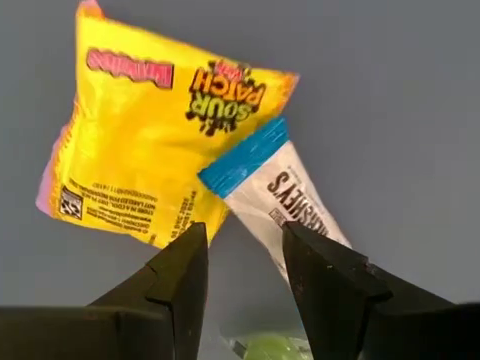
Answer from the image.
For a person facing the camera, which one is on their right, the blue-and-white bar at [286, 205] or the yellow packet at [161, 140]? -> the yellow packet
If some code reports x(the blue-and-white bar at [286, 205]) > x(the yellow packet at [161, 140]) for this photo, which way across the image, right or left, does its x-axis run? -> right
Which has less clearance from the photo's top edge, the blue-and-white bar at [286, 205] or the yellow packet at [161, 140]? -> the yellow packet
